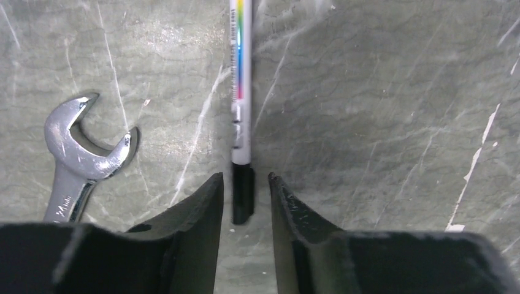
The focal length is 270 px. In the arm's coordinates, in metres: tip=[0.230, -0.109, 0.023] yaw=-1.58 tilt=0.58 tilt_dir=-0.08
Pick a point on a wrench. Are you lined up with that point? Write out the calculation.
Wrench: pixel (89, 163)
Where the gripper would land: (248, 171)
Gap right in the image ≈ -0.093 m
Gap up in the image ≈ 0.007 m
Image right, in the arm's axes = (cos(yaw), sin(yaw)) = (cos(-1.58), sin(-1.58)) = (-0.009, -1.000)
Image up, in the arm's axes = (-sin(yaw), cos(yaw)) = (1.000, -0.009)
Move = gap right × image right + gap up × image up = -0.093 × (-0.009, -1.000) + 0.007 × (1.000, -0.009) = (0.008, 0.093) m
Goal = tip + move = (0.230, -0.109) + (0.008, 0.093) = (0.238, -0.016) m
Length of the move = √(0.008² + 0.093²) = 0.093 m
Lined up (within 0.02 m)? 0.093 ≥ 0.02, so no
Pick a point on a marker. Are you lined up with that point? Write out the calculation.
Marker: pixel (243, 130)
Where the gripper would land: (248, 171)
Gap right in the image ≈ -0.003 m
Gap up in the image ≈ 0.026 m
Image right, in the arm's axes = (cos(yaw), sin(yaw)) = (cos(-1.58), sin(-1.58)) = (-0.009, -1.000)
Image up, in the arm's axes = (-sin(yaw), cos(yaw)) = (1.000, -0.009)
Move = gap right × image right + gap up × image up = -0.003 × (-0.009, -1.000) + 0.026 × (1.000, -0.009) = (0.026, 0.003) m
Goal = tip + move = (0.230, -0.109) + (0.026, 0.003) = (0.256, -0.106) m
Length of the move = √(0.026² + 0.003²) = 0.026 m
Lined up (within 0.02 m)? 0.026 ≥ 0.02, so no
